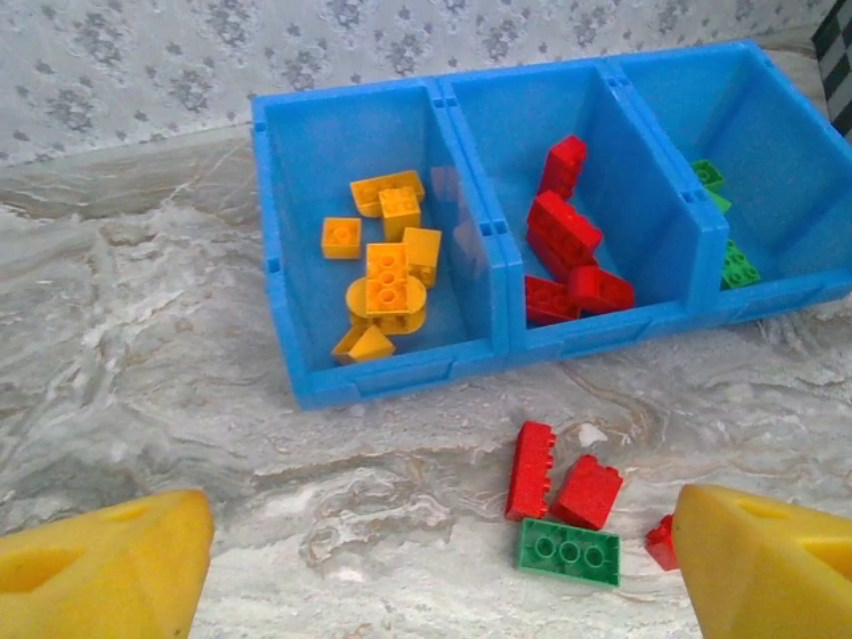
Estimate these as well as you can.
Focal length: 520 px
Relative to the gripper's fingertips, the more distant of the green brick at (554, 549) and the orange lego at (341, 232) is the orange lego.
Relative to the gripper, the yellow brick at (421, 242) is on the left.
Along the image's vertical axis, the green brick at (554, 549) is displaced from the yellow brick at (421, 242) in this direction: down.
